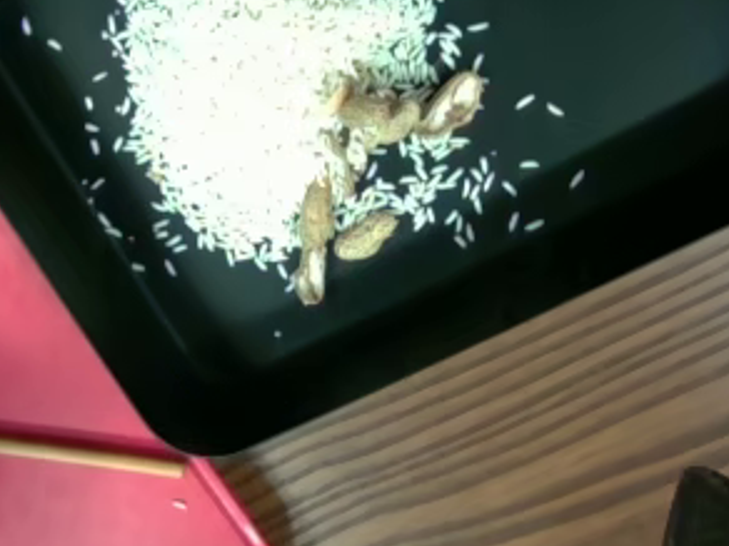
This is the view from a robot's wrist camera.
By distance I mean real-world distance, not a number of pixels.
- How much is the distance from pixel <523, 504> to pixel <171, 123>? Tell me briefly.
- Straight-line distance, pixel <523, 504> to pixel <171, 123>: 0.206 m.
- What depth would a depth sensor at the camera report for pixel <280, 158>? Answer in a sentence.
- Pixel <280, 158> appears at a camera distance of 0.284 m.
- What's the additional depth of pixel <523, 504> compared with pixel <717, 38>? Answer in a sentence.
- The camera's distance to pixel <523, 504> is greater than its distance to pixel <717, 38> by 0.069 m.
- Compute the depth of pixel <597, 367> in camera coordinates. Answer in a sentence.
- Looking through the camera, pixel <597, 367> is about 0.320 m away.
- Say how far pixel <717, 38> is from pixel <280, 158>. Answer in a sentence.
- Taking depth into account, pixel <717, 38> and pixel <280, 158> are 0.150 m apart.
